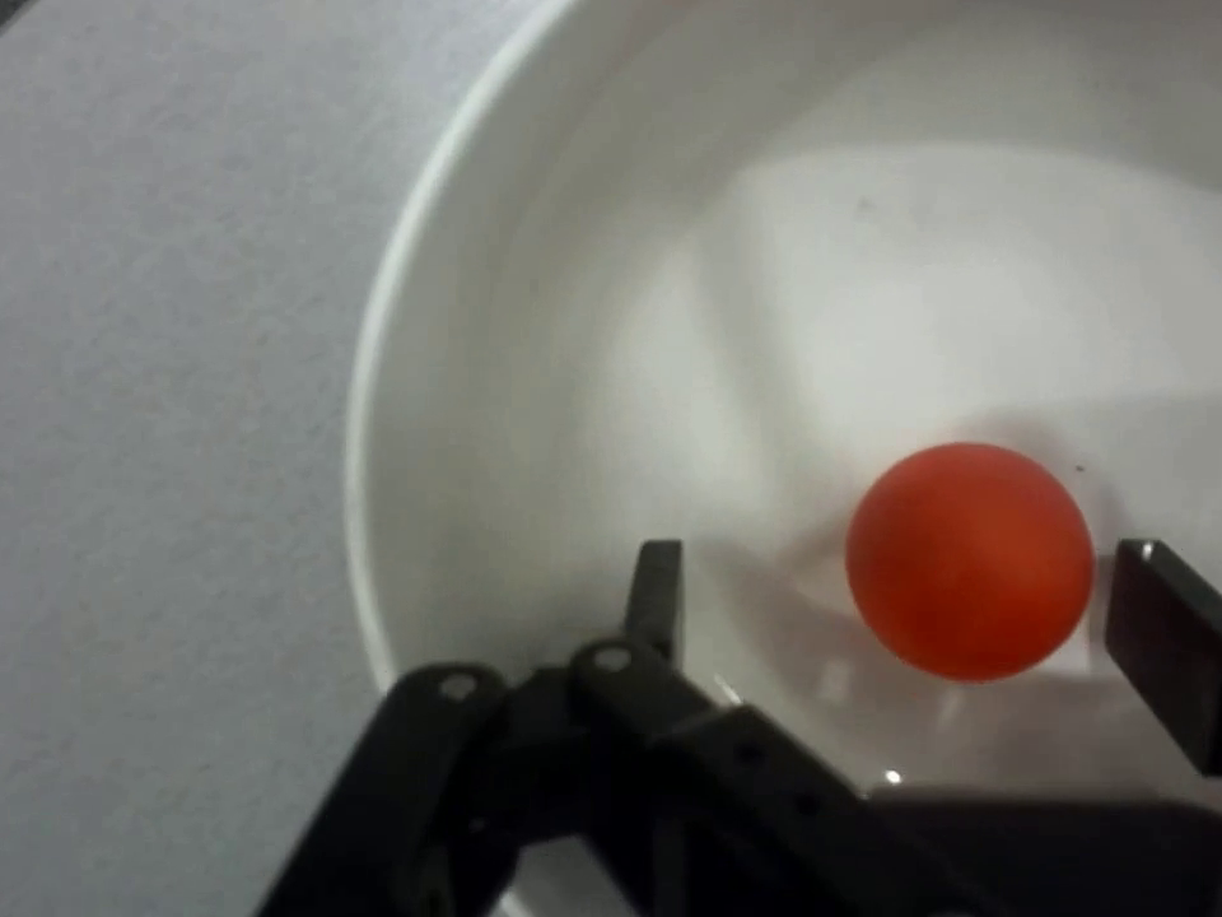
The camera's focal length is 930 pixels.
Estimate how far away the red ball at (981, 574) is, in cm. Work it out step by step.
True span ~ 3.9 cm
Edge pixels: (887, 472), (1053, 652)
Apparent span = sqrt((1053 - 887)**2 + (652 - 472)**2) = 245 px
Depth = focal length * true span / apparent span = 930 * 3.9 / 245 = 14.8 cm
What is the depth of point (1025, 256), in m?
0.16
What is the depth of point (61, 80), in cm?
19.7
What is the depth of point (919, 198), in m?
0.16
